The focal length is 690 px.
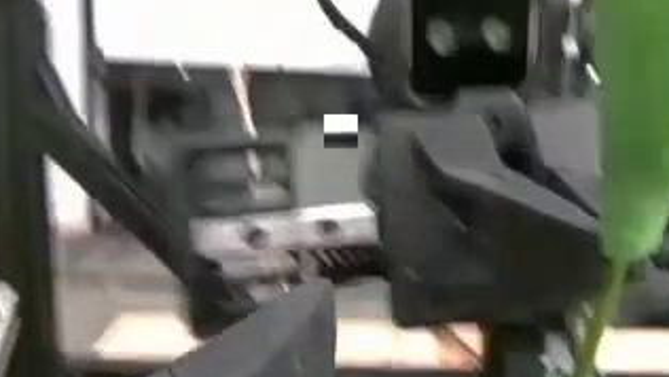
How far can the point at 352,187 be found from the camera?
0.19 meters

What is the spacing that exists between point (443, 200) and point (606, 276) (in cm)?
5.1

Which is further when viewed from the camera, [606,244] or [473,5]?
[473,5]

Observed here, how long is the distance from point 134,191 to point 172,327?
8.94 inches

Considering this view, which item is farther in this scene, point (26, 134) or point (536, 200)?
point (26, 134)

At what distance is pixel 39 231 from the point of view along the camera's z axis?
51.1 centimetres

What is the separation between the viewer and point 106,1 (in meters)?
3.08

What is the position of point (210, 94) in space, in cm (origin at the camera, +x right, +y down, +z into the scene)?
(-54.0, -43.0, 330.7)

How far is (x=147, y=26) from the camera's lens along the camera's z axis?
310.7 centimetres

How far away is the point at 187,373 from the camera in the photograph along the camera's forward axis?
0.255 ft

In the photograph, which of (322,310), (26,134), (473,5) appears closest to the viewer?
(322,310)

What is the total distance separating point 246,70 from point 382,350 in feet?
8.66

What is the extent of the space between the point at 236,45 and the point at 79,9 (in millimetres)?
634

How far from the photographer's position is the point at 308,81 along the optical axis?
10.189ft

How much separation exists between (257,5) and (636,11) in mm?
3052

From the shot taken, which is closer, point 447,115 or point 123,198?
point 447,115

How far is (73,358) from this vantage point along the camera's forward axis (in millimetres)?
596

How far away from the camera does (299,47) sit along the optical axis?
3.04 metres

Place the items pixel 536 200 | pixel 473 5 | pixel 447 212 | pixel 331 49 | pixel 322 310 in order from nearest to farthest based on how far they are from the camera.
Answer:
pixel 322 310 < pixel 536 200 < pixel 447 212 < pixel 473 5 < pixel 331 49

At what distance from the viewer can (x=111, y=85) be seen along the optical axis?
332.5 centimetres

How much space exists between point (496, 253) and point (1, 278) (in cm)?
45.1

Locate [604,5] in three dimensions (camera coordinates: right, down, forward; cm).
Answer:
(4.0, -2.8, 9.8)

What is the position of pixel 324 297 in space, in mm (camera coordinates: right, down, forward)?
(-1, 16, 103)
